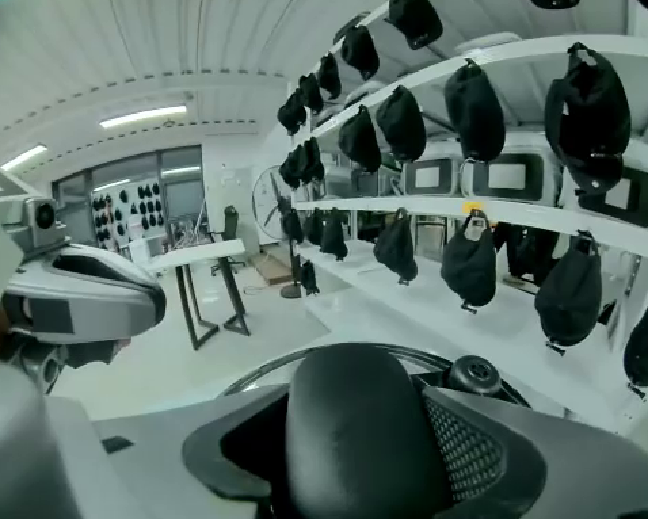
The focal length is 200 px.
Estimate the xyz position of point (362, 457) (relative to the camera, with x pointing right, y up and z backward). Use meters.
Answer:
(0.012, -0.076, -0.056)

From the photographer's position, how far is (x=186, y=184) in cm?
397.0

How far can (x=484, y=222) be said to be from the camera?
420 millimetres

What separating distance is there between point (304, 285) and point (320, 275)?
0.557 m

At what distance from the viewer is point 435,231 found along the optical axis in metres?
3.128

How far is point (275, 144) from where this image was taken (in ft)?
14.161

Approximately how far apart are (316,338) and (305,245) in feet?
2.500

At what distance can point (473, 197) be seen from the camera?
588mm

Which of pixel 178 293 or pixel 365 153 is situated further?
pixel 178 293

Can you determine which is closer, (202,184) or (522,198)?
(522,198)

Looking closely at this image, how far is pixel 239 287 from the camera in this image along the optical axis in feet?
9.086

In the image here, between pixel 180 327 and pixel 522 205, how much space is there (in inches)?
100.59

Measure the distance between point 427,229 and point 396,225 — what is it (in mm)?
3068

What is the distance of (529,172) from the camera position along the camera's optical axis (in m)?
0.414

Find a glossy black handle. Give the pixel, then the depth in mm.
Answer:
(351, 416), 72 mm

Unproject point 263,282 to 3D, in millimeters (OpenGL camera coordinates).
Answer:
(-868, -318, -2912)

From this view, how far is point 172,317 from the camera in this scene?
203.0 centimetres

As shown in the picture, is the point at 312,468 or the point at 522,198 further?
the point at 522,198
